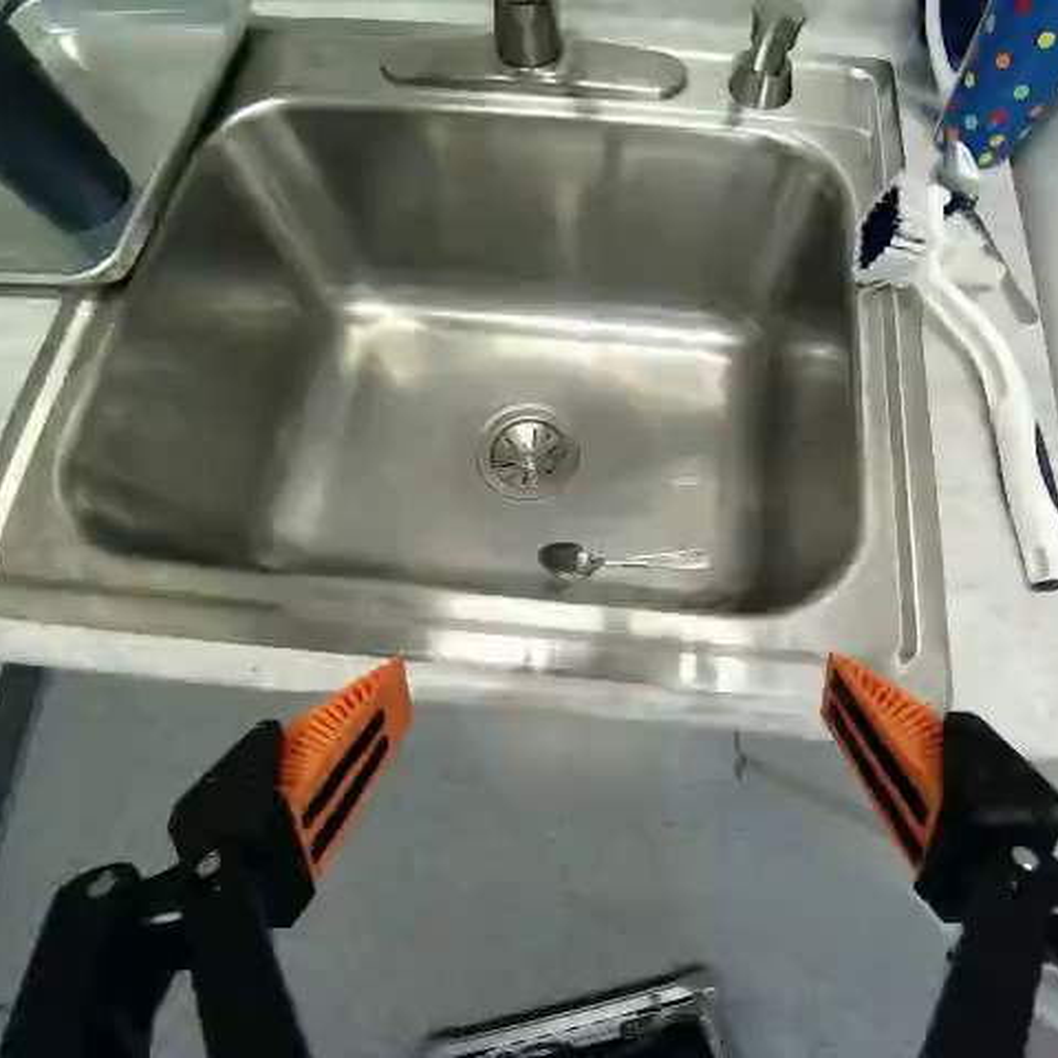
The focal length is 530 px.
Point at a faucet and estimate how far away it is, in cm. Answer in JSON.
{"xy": [530, 29], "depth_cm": 38.8}
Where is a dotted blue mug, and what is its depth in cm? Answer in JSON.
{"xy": [1032, 62], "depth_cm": 33.4}
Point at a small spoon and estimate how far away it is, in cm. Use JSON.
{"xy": [622, 560], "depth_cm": 52.6}
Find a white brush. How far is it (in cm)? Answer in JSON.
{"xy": [999, 408], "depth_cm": 35.6}
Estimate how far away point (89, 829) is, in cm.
101.2
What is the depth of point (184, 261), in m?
0.413
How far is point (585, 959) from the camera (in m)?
0.995
